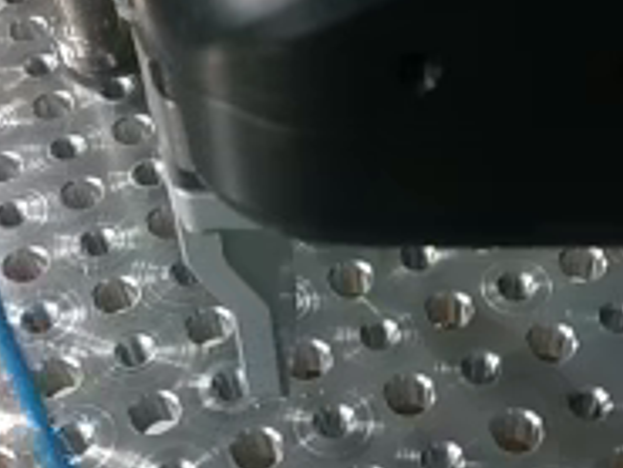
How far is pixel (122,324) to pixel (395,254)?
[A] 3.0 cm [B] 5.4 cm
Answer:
B
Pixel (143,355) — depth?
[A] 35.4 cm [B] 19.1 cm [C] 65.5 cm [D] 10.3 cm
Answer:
B
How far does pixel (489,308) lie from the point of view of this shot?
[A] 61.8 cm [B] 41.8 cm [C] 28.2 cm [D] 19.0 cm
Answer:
D
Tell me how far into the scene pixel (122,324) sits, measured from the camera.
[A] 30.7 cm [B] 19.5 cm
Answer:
B
